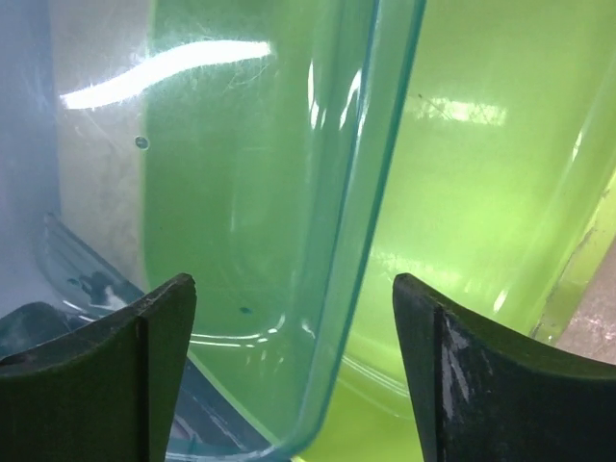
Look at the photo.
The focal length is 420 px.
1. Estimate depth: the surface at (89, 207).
22.9 inches
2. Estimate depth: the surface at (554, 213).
8.2 inches
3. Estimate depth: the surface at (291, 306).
13.0 inches
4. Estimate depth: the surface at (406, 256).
10.3 inches
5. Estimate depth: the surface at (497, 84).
8.4 inches
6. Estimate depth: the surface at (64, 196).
25.1 inches
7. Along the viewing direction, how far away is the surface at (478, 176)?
9.0 inches
